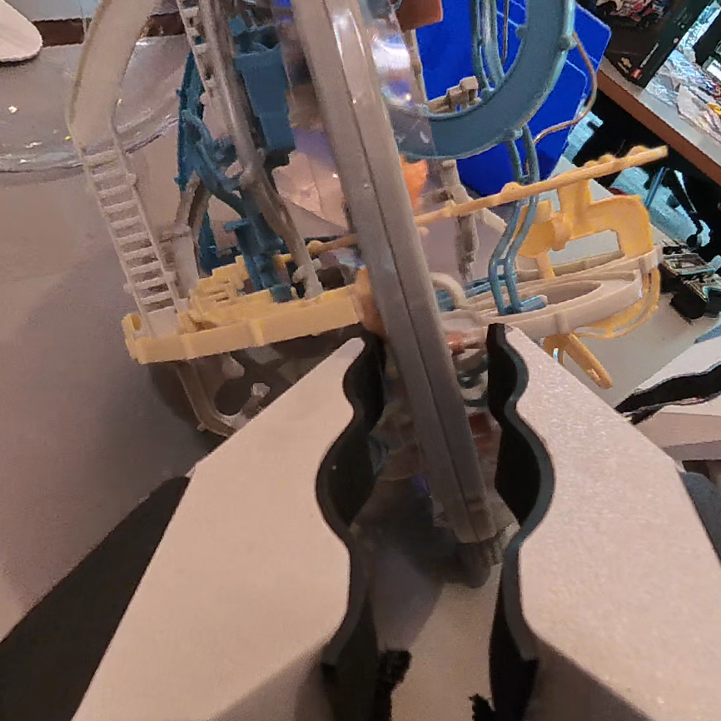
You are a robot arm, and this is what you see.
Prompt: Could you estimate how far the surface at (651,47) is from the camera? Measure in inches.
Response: Its depth is about 59.4 in.

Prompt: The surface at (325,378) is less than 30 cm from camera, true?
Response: Yes

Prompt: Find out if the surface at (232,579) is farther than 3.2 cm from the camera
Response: Yes

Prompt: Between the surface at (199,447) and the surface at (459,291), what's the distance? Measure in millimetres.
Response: Best guess: 116 mm.

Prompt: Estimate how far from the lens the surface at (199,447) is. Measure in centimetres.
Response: About 23.1 cm.

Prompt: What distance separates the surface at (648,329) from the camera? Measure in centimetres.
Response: It's 44.9 cm away.

